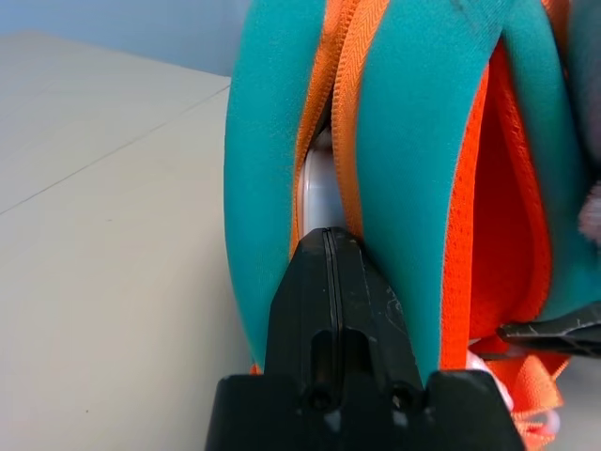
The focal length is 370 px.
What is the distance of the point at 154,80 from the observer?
25.95 inches

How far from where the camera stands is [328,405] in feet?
0.197

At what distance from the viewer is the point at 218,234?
0.353 meters

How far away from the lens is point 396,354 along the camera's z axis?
67 millimetres

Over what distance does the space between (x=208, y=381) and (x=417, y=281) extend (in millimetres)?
202

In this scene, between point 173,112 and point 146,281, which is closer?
point 146,281

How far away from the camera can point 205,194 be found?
40.1cm

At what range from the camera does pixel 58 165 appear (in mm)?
431

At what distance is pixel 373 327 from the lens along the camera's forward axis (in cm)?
7.2

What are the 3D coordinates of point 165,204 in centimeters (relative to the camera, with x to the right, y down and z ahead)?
(-14.2, -2.4, 38.4)

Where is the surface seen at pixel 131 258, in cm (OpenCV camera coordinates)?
(-14.9, 2.7, 32.3)

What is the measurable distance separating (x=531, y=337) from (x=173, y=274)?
262 mm

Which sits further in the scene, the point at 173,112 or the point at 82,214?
the point at 173,112

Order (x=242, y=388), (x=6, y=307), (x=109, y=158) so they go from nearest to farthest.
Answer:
(x=242, y=388) → (x=6, y=307) → (x=109, y=158)

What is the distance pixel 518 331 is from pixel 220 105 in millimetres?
545

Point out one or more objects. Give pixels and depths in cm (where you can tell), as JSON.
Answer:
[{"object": "pencil case", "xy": [321, 189], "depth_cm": 10.3}, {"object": "orange zipper", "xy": [350, 112]}]

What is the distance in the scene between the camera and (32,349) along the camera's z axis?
0.828ft

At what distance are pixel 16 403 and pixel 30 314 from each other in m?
0.071
